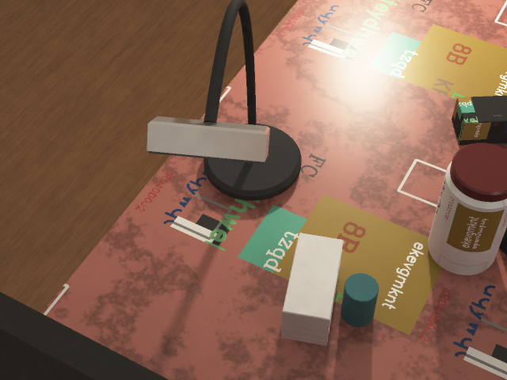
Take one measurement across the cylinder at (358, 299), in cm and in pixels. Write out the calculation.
True size ≈ 3.4 cm
Endpoints: (343, 296), (375, 303)
Apparent size = √((375 - 343)² + (303 - 296)²) = 33 px
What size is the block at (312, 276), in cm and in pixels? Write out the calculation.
True size ≈ 11.2 cm
Endpoints: (302, 340), (320, 236)
Apparent size = √((320 - 302)² + (340 - 236)²) = 106 px
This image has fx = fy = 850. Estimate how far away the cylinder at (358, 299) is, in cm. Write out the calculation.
Depth = focal length × true size / apparent size = 850 × 3.4 / 33 = 87.6 cm
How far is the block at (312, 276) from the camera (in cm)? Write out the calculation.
Depth = focal length × true size / apparent size = 850 × 11.2 / 106 = 89.8 cm
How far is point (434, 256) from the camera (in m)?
0.94
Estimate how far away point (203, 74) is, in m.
2.49
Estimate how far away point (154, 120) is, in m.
0.64
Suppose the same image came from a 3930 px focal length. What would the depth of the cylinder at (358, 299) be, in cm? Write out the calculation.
Depth = focal length × true size / apparent size = 3930 × 3.4 / 33 = 404.9 cm
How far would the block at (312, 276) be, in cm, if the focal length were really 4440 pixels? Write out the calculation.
Depth = focal length × true size / apparent size = 4440 × 11.2 / 106 = 469.1 cm
